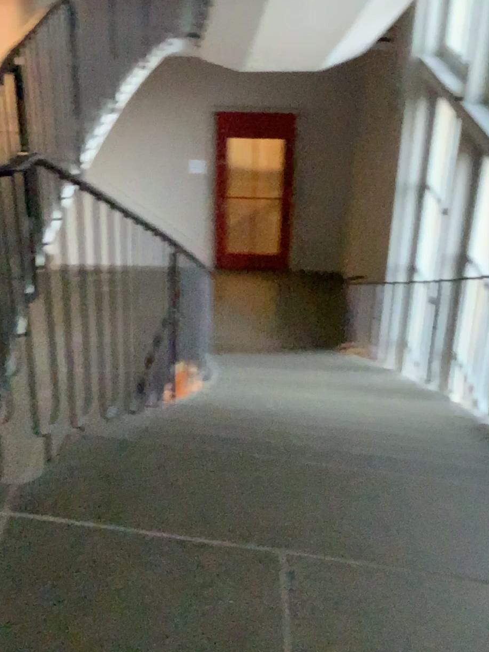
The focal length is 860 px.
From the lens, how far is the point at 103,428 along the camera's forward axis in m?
2.79

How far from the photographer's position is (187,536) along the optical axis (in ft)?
7.38

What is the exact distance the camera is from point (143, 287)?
328 cm

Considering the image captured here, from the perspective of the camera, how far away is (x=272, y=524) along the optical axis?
2294mm

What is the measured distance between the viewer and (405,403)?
4364 millimetres

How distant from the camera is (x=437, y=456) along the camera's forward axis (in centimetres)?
298

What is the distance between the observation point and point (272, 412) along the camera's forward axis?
3.65m

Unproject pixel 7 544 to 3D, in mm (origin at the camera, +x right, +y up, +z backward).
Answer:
(-592, -543, -2208)

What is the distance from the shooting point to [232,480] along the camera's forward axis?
2.46 metres

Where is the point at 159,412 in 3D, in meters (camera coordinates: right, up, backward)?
(-0.31, -0.31, -3.18)

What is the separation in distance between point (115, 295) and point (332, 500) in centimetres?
111

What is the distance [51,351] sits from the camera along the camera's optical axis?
2.85m

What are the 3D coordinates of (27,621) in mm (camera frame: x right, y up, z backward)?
(-489, -661, -2005)
